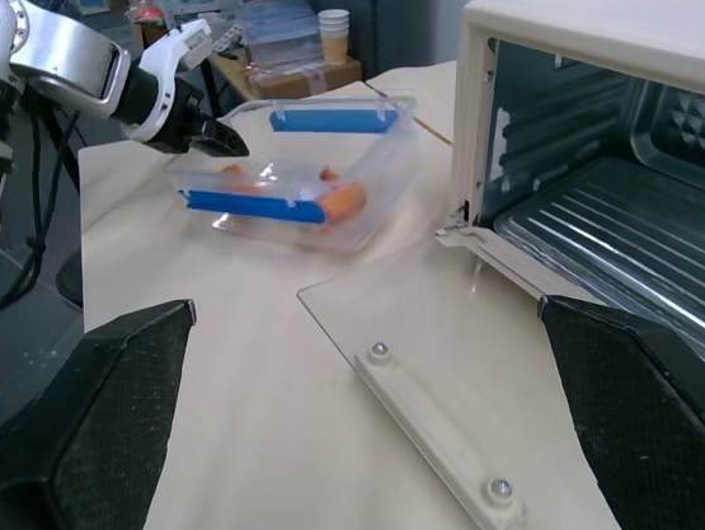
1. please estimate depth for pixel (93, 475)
6.1 cm
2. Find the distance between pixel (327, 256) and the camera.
42.5 cm
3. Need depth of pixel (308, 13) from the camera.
113.0 cm
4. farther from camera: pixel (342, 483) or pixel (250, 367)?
pixel (250, 367)
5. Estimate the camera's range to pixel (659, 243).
34.4 cm
